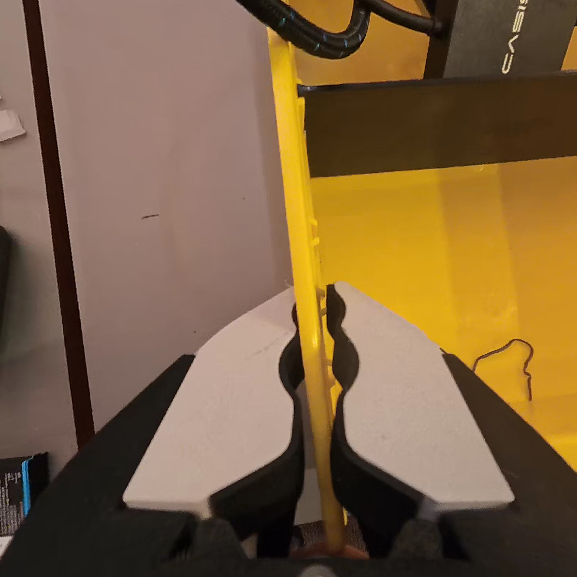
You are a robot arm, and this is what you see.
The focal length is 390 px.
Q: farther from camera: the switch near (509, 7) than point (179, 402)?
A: yes
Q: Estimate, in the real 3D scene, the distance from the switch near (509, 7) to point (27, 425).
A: Estimated: 11.3 in.
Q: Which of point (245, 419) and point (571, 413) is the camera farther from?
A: It's point (571, 413).
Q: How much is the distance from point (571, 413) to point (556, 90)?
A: The distance is about 5.4 in.
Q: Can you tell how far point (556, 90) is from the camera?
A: It's roughly 5.6 in from the lens.
